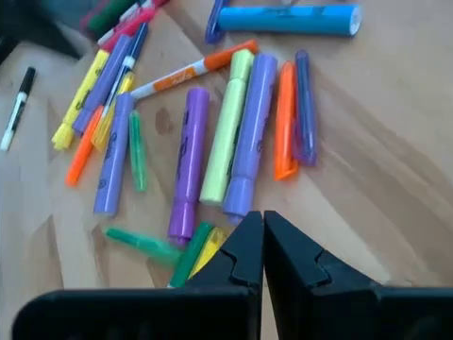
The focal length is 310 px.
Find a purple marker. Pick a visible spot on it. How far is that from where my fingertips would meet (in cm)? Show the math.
Where the fingertips would meet: pixel (265, 222), depth ~ 10.9 cm
Purple marker: pixel (245, 164), depth ~ 19.7 cm
Ahead = object depth - fingertip depth = 19.7 - 10.9 = 8.8 cm
Right of the fingertips ~ -0.4 cm
Down from the fingertips ~ -2.2 cm
Straight-line distance = sqrt(ahead**2 + right**2 + down**2) = sqrt(8.8**2 + (-0.4)**2 + (-2.2)**2) = 9.1 cm
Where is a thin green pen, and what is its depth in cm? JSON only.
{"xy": [137, 143], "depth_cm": 27.1}
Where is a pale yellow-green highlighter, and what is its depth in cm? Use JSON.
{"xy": [231, 112], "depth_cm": 21.8}
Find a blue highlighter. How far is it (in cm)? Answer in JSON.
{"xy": [334, 19], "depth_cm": 20.4}
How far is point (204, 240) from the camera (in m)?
0.202
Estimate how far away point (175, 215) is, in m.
0.211
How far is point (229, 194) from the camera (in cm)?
19.5
